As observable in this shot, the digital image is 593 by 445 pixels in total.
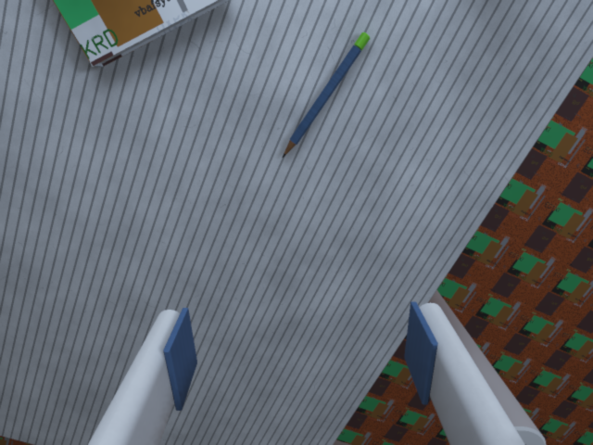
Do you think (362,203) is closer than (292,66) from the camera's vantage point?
No

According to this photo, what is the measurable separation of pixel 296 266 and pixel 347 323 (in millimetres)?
91

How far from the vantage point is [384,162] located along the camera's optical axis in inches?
13.44

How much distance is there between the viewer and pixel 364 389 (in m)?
0.44

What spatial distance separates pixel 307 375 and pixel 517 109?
13.85 inches

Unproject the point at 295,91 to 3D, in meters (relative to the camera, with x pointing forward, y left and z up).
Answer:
(0.317, 0.001, 0.114)

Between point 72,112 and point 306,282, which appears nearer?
point 72,112

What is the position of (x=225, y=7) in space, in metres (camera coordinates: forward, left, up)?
(0.293, 0.057, 0.172)

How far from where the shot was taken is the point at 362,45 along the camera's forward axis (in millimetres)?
298

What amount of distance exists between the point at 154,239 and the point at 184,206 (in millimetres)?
49

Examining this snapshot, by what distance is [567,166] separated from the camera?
113.8 centimetres

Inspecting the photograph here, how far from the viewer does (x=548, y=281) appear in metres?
1.29

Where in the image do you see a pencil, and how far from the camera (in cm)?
(328, 91), 31.0 cm

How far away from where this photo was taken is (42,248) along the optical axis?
0.36 meters

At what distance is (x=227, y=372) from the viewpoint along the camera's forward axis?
425mm

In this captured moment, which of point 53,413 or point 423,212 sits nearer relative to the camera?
point 423,212

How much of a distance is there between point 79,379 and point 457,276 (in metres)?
1.17

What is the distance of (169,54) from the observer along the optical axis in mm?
304
